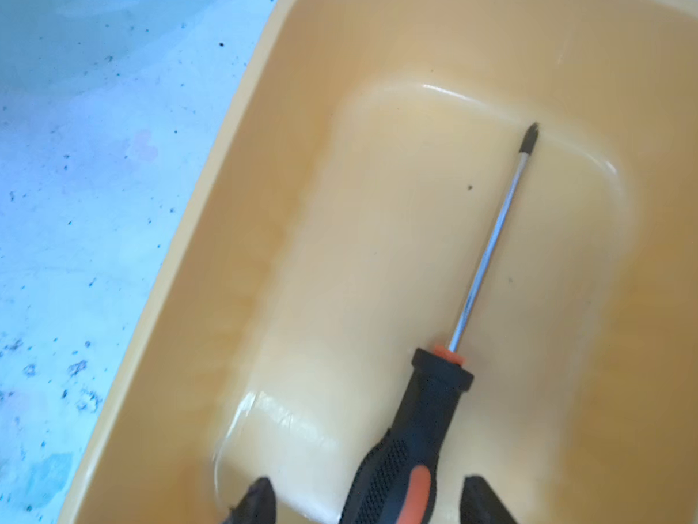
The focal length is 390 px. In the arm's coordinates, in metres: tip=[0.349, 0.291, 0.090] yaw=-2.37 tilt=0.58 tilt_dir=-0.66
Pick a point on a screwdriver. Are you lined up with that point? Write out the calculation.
Screwdriver: pixel (393, 492)
Where the gripper would land: (386, 420)
Offset right in the image ≈ 0.003 m
Offset up in the image ≈ -0.020 m
Image right, in the arm's axes = (cos(yaw), sin(yaw)) = (cos(-2.37), sin(-2.37)) = (-0.717, -0.697)
Image up, in the arm's axes = (-sin(yaw), cos(yaw)) = (0.697, -0.717)
Move = offset right × image right + offset up × image up = 0.003 × (-0.717, -0.697) + (-0.020) × (0.697, -0.717) = (-0.016, 0.012) m
Target = tip + move = (0.349, 0.291) + (-0.016, 0.012) = (0.333, 0.303) m
Distance to move = √((-0.016)² + 0.012²) = 0.02000 m
Lined up (within 0.02 m)? 0.02000 ≥ 0.02, so no
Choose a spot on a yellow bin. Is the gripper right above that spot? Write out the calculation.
Yellow bin: pixel (446, 33)
Where the gripper would land: (386, 420)
Offset right in the image ≈ 0.024 m
Offset up in the image ≈ 0.144 m
Image right, in the arm's axes = (cos(yaw), sin(yaw)) = (cos(-2.37), sin(-2.37)) = (-0.717, -0.697)
Image up, in the arm's axes = (-sin(yaw), cos(yaw)) = (0.697, -0.717)
Move = offset right × image right + offset up × image up = 0.024 × (-0.717, -0.697) + 0.144 × (0.697, -0.717) = (0.083, -0.120) m
Target = tip + move = (0.349, 0.291) + (0.083, -0.120) = (0.432, 0.171) m
Distance to move = √(0.083² + (-0.120)²) = 0.146 m
Lined up (within 0.02 m)? 0.146 ≥ 0.02, so no
